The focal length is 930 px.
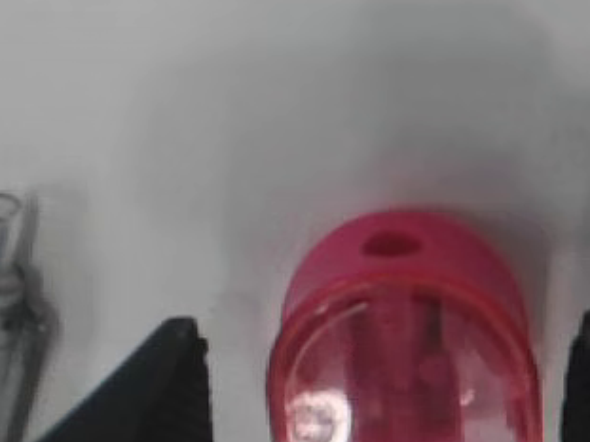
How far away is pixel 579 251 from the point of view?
0.129 meters

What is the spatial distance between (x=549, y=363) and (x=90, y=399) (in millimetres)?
70

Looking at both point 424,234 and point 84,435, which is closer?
point 84,435

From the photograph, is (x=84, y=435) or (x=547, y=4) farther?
(x=547, y=4)

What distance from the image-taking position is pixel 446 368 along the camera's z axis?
0.122 meters

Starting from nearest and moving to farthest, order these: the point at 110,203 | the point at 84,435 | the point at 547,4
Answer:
1. the point at 84,435
2. the point at 547,4
3. the point at 110,203

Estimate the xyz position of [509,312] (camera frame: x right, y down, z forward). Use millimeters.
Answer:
(28, 12, 119)

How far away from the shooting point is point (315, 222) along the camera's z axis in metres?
0.133

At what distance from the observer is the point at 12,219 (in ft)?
0.446

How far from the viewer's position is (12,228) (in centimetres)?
13.6

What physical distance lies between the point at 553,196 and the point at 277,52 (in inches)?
1.68

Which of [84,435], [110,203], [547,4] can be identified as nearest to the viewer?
[84,435]

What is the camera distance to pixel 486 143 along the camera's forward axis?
124mm

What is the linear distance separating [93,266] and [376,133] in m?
0.047

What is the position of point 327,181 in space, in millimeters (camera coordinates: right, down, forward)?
(4, -6, 130)

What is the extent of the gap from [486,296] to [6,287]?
6.8cm

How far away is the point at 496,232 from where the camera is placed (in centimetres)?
13.0

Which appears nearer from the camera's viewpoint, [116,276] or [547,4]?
[547,4]

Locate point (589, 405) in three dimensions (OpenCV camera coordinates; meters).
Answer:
(0.034, 0.021, 0.106)

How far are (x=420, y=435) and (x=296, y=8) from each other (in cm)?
5.9

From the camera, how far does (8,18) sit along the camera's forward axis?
12.6cm

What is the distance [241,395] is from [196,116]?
0.046m

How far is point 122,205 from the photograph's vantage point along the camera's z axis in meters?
0.136
